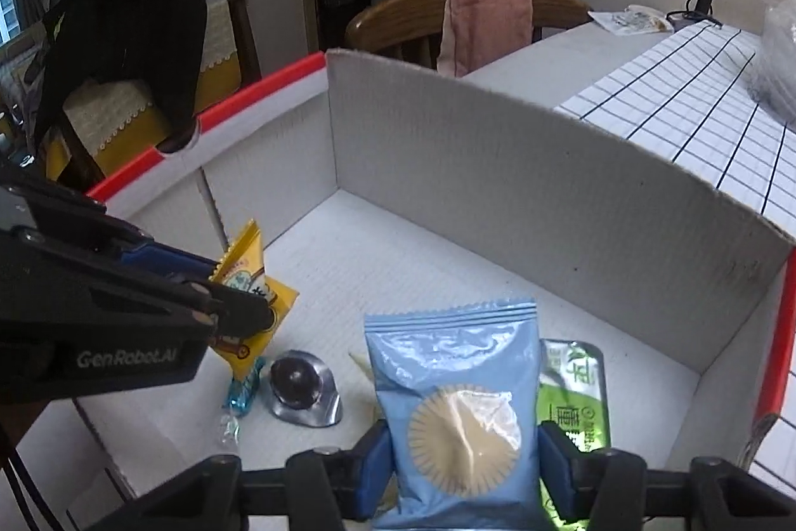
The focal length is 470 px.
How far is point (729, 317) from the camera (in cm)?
21.1
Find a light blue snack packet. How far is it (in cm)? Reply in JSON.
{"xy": [454, 374], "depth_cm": 14.0}
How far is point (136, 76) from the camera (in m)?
1.08
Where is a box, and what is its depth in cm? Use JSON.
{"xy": [391, 185], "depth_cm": 29.2}
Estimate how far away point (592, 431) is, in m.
0.20
